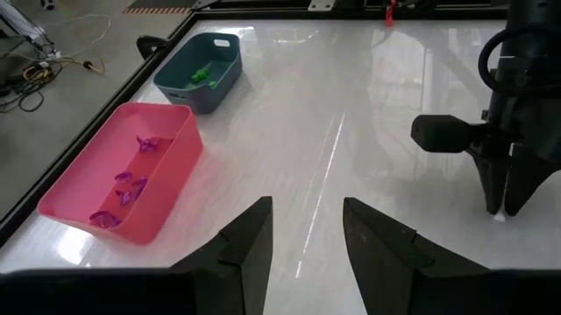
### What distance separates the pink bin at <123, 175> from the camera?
15.9 in.

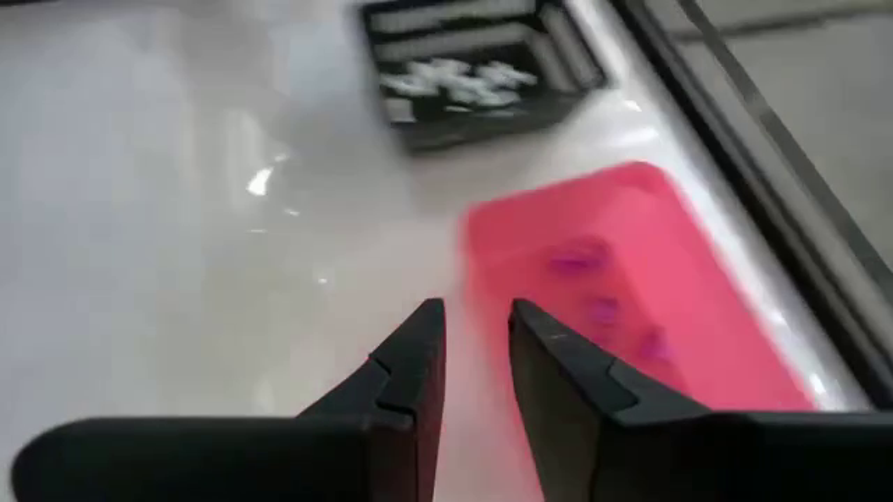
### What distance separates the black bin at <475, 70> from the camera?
13.8 in.

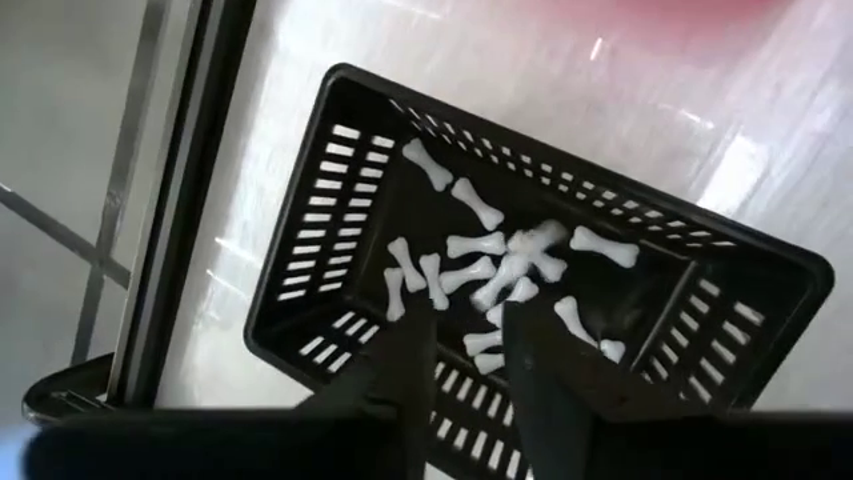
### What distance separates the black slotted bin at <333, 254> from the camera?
7.3 in.

